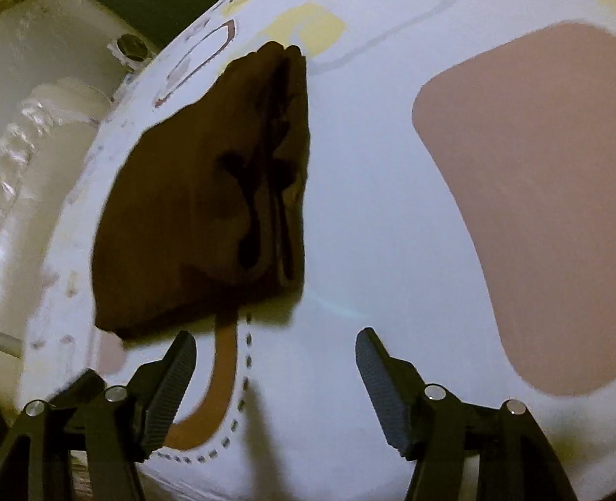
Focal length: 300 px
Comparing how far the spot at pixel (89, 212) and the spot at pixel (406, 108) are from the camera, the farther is the spot at pixel (89, 212).
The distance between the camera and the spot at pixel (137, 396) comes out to 67 mm.
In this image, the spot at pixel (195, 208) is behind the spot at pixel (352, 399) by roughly 34 mm.
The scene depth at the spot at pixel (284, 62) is 207 mm.
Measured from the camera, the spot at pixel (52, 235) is 876 mm away.
